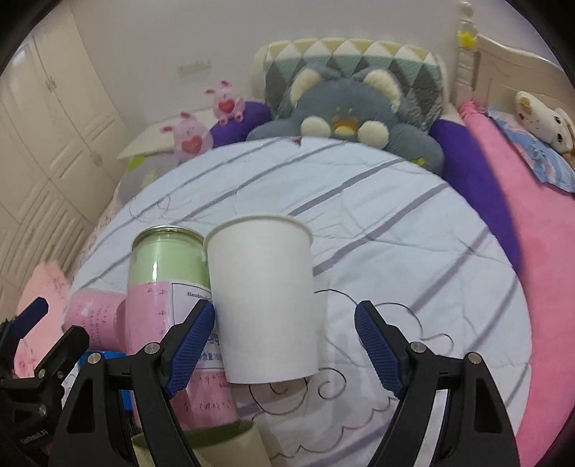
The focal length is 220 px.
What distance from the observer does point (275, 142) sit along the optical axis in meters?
0.27

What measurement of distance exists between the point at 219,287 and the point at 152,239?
0.06 metres

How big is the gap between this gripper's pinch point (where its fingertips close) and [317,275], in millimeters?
45

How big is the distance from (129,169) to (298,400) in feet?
4.19

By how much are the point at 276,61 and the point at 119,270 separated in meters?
0.84

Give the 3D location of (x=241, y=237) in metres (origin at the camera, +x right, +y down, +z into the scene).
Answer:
(-0.022, -0.005, 0.117)

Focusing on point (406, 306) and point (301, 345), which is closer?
point (301, 345)

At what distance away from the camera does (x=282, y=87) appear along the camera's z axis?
0.67 metres

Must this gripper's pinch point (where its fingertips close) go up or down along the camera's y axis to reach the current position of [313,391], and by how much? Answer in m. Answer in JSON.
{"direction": "down", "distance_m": 0.056}

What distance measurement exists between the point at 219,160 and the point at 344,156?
0.16 m

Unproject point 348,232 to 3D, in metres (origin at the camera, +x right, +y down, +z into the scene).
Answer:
(0.053, -0.011, 0.178)

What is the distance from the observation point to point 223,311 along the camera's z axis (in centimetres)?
11.4

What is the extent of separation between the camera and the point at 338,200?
19.8 centimetres

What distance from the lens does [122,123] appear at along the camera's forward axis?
1256 millimetres

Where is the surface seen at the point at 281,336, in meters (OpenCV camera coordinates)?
(-0.001, 0.045, 0.104)

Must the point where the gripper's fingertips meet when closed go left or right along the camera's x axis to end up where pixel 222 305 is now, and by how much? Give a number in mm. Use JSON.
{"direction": "left", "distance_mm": 34}

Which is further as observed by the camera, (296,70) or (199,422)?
(296,70)

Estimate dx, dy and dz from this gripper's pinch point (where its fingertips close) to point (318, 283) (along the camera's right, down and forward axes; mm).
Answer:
(25, -9, 30)

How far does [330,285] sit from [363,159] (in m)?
0.15

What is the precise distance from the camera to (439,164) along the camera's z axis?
45.0 cm

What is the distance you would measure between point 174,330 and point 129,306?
5.4 cm

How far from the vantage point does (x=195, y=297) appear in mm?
124

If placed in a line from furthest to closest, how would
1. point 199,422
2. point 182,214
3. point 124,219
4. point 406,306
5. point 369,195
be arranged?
point 124,219
point 182,214
point 369,195
point 406,306
point 199,422

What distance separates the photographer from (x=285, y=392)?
0.399 feet

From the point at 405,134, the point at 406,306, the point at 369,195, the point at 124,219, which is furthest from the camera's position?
the point at 405,134

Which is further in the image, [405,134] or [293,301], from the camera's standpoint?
[405,134]

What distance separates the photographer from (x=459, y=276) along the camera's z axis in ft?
0.44
